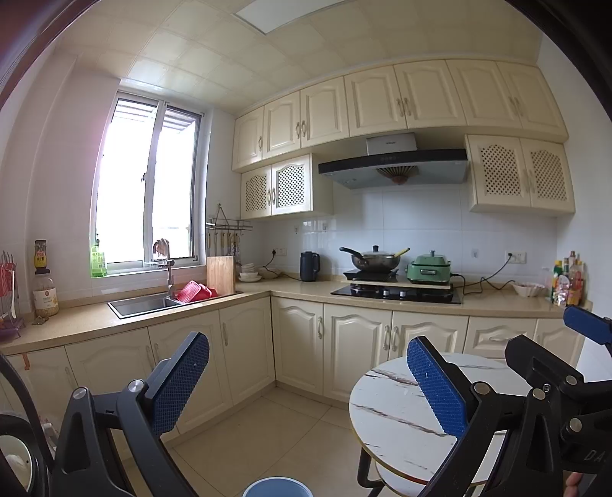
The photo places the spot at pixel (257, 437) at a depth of 1.020 m.
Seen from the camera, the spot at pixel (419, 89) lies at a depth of 1.077 m.
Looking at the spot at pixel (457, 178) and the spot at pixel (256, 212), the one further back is the spot at pixel (256, 212).
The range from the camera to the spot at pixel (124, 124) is 1.165 m.
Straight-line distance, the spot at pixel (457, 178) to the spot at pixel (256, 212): 1.557 m.
